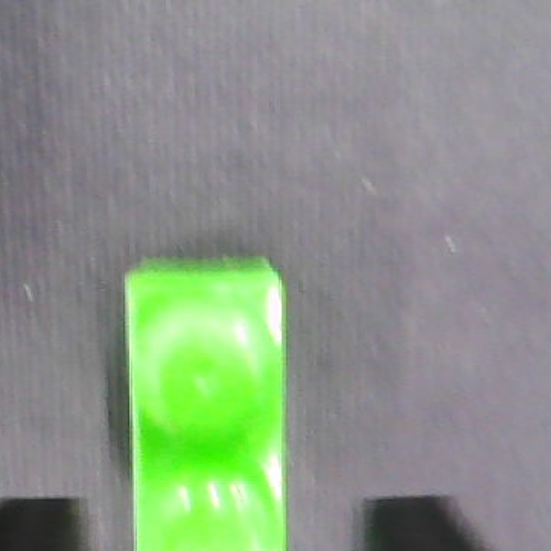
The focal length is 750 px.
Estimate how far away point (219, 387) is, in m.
0.14
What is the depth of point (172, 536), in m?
0.14
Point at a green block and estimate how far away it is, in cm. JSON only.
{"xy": [204, 318], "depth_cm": 14.3}
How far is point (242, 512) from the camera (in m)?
0.14
